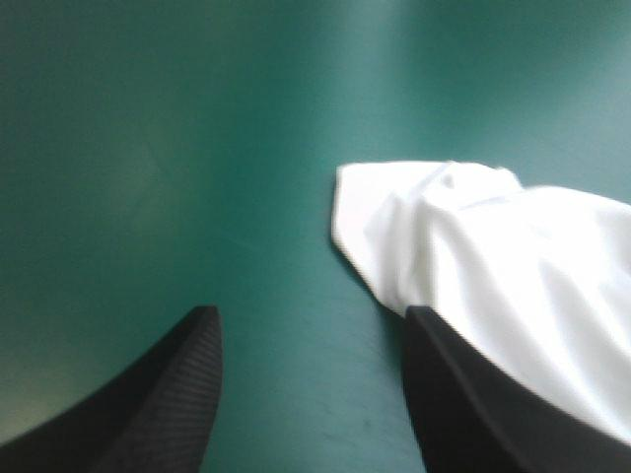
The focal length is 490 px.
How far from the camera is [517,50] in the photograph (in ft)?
1.447

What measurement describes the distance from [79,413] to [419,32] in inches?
16.94

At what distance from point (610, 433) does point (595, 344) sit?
52mm

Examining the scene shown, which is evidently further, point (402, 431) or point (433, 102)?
point (433, 102)

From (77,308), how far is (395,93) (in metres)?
0.276

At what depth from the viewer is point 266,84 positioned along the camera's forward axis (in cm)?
37.9

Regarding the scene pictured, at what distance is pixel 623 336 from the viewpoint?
31.0cm

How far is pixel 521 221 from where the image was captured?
1.119ft

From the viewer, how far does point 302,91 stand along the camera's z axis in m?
0.380

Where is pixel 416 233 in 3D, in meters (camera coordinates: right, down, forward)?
(0.070, 0.014, 0.327)

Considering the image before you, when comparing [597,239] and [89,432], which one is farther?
[597,239]

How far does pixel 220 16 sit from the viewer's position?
0.409 m

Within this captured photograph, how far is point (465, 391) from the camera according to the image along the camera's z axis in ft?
0.262

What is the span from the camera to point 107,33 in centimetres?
38.1

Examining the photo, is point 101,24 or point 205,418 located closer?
point 205,418

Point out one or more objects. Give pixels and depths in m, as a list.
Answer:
- T-shirt [493, 256]: 0.325 m

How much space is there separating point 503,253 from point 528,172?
0.262 feet

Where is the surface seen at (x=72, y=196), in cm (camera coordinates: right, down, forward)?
(-15.0, -1.0, 30.9)
